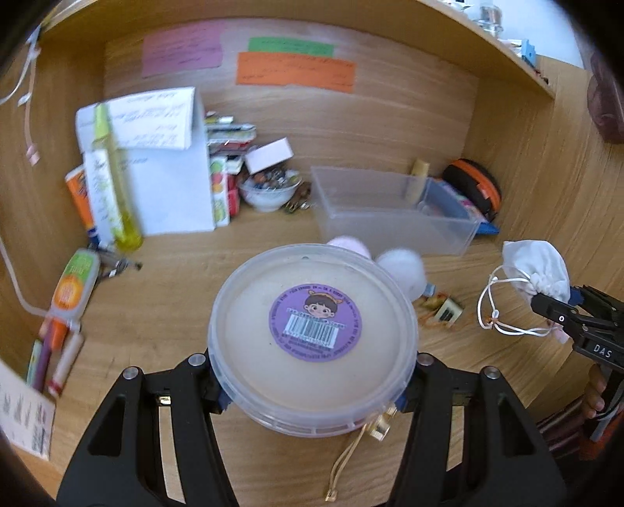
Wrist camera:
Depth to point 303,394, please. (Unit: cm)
about 6.4 cm
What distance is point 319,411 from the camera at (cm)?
about 6.0 cm
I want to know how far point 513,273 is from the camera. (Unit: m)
about 0.176 m
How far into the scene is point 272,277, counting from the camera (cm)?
about 9.5 cm
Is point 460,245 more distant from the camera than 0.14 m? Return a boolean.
true
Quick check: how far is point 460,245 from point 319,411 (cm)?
about 38.1 cm
